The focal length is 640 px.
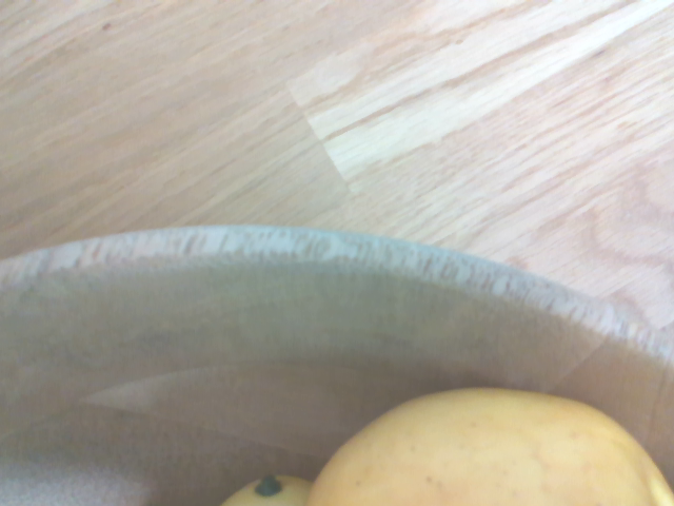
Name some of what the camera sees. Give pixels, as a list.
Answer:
- pear [496, 453]

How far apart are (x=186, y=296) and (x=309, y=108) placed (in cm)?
13.2

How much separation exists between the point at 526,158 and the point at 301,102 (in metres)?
0.086

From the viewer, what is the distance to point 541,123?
238 millimetres

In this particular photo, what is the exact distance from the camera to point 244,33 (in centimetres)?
24.4

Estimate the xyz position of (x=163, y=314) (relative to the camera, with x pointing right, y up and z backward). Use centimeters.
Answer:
(-3.5, -1.2, -13.1)

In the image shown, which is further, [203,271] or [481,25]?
[481,25]

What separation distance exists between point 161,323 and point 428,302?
0.055 meters

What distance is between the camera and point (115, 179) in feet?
0.784

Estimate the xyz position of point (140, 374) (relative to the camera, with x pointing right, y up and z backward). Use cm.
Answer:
(-4.6, -2.8, -15.0)

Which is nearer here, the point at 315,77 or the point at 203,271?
the point at 203,271

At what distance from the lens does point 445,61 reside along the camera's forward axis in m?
0.241

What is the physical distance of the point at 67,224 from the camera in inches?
9.33

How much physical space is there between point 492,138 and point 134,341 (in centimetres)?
15.5

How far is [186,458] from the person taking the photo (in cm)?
16.5

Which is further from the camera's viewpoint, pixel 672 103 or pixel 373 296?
pixel 672 103

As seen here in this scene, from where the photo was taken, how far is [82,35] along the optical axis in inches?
9.64

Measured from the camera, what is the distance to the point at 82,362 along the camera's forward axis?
139mm
